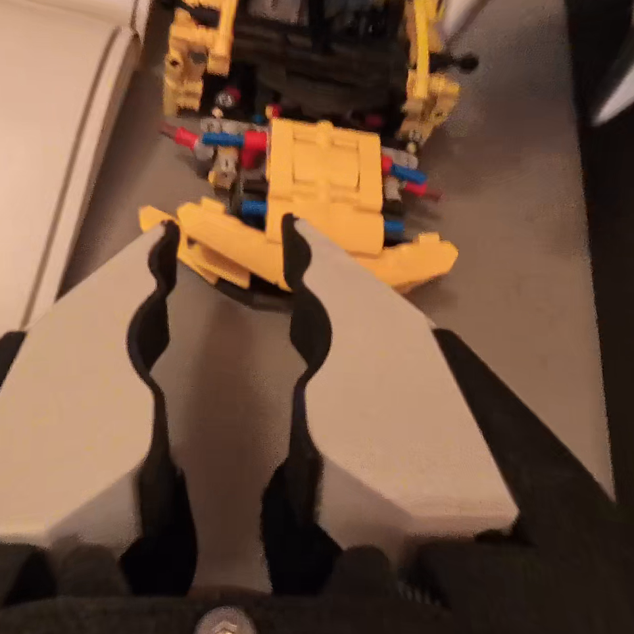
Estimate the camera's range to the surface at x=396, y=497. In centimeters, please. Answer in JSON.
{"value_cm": 7.1}

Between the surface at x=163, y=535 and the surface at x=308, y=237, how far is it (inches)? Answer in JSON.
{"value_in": 3.8}

